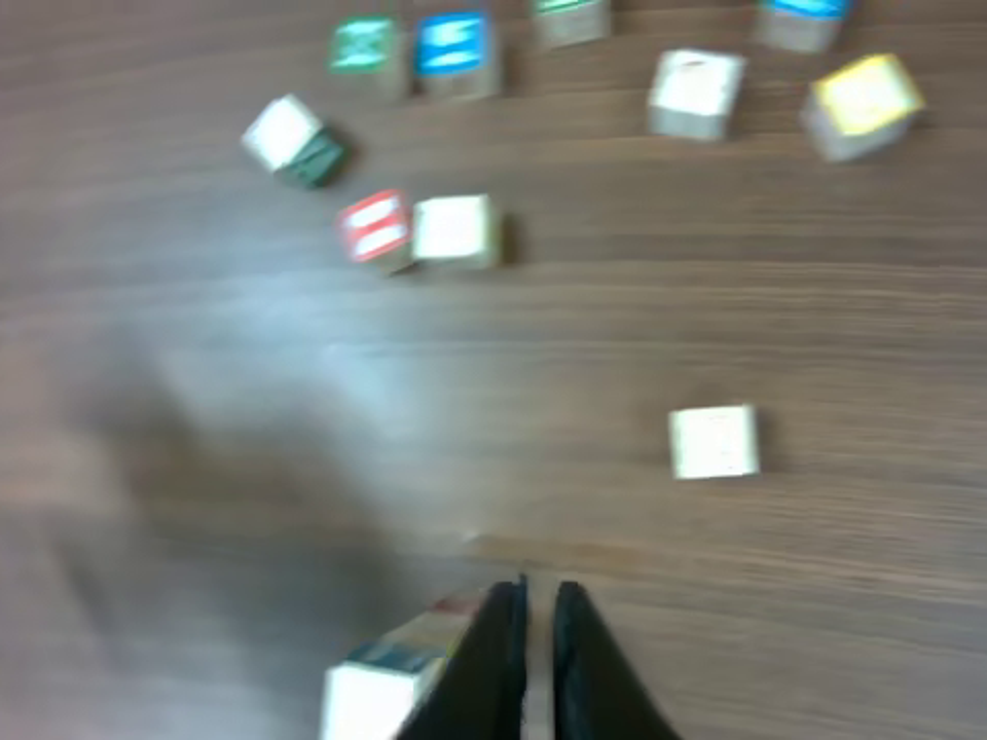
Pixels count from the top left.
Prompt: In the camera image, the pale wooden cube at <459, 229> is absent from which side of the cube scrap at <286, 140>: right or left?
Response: Left

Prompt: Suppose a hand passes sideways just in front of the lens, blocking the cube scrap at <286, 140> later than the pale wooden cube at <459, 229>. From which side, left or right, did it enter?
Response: Right

